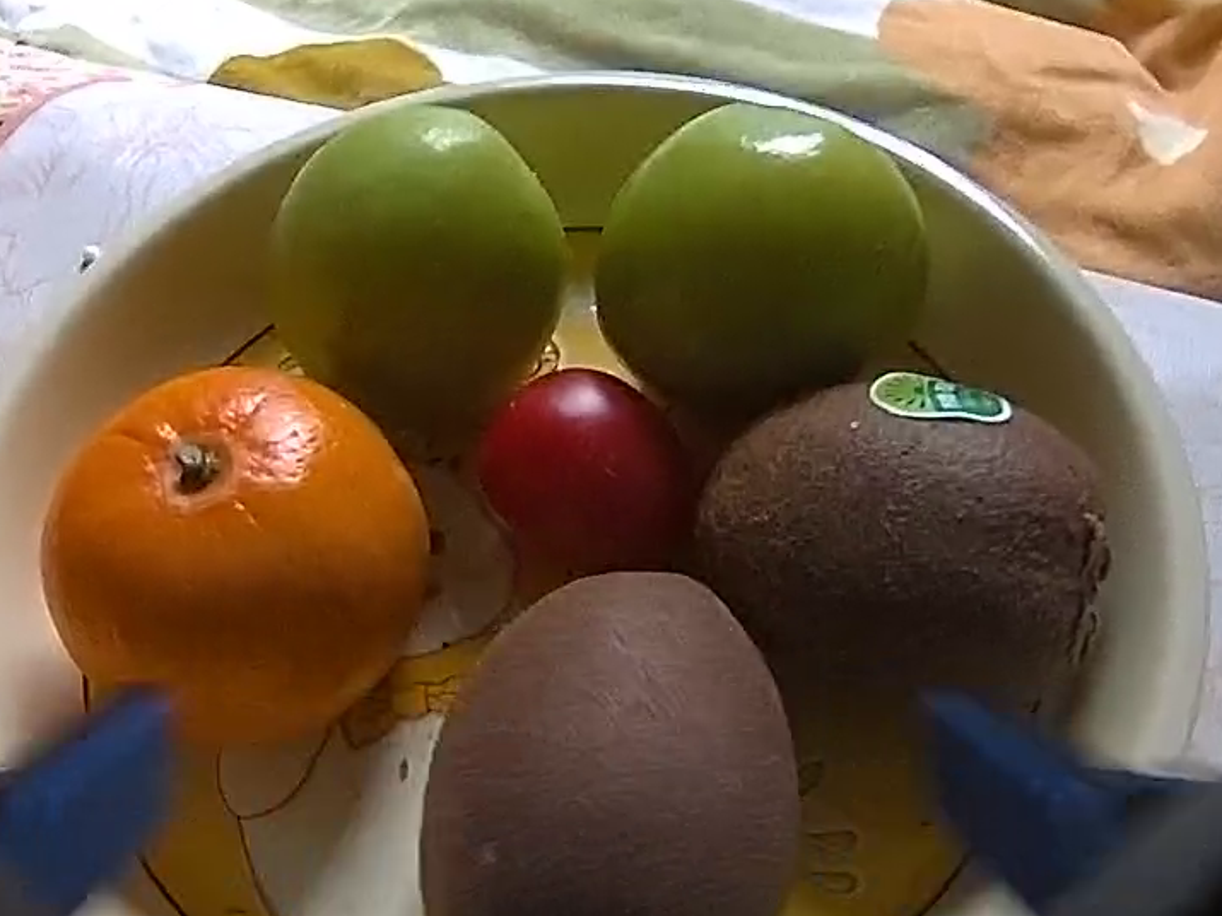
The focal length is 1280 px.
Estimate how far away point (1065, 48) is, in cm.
56.2
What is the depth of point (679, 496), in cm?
19.8
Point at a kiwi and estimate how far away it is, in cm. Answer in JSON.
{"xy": [614, 776], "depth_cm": 15.1}
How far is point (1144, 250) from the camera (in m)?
0.490
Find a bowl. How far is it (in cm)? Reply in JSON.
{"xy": [272, 908], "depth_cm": 17.8}
